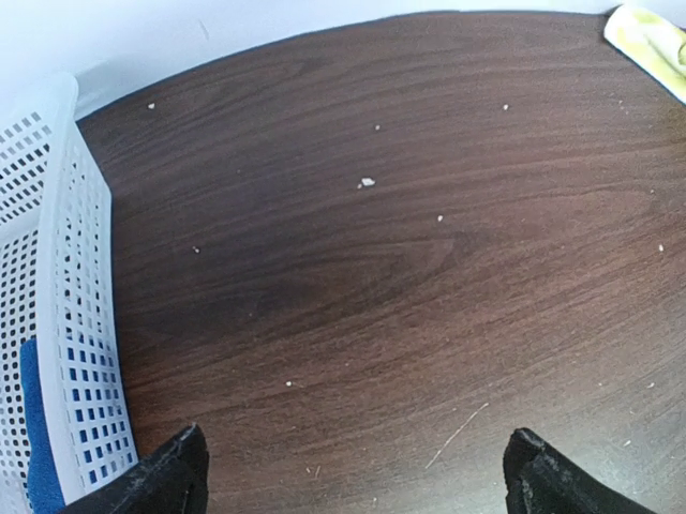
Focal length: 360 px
Input: Please identify which of the spot at pixel x=449, y=499 and the spot at pixel x=154, y=69 is nearest the camera.
Output: the spot at pixel x=449, y=499
Input: Estimate, in the real 3D scene, the distance from the spot at pixel x=215, y=203 to the spot at pixel x=154, y=69.
Output: 7 in
Input: is the camera less than 4 in away from the spot at pixel x=495, y=442
Return a boolean.
Output: false
Input: Which of these is closer to the viewer: the spot at pixel x=630, y=79 or the spot at pixel x=616, y=438?
Output: the spot at pixel x=616, y=438
Input: Checking: how far is the spot at pixel x=375, y=501 from my camera right now?
Output: 7 in
Input: From where this photo was taken, how far away is the spot at pixel x=215, y=203?
Output: 10 in
